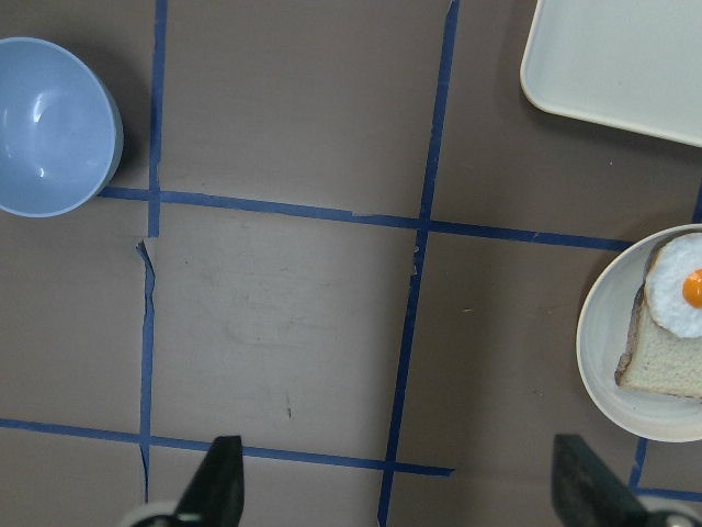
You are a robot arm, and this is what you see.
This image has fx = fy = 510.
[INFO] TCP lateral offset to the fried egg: 10.2 inches to the right
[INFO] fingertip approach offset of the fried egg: 10.8 inches
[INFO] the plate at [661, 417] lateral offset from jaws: 10.9 inches to the right
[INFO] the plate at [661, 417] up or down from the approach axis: down
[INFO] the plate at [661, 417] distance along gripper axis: 11.9 inches
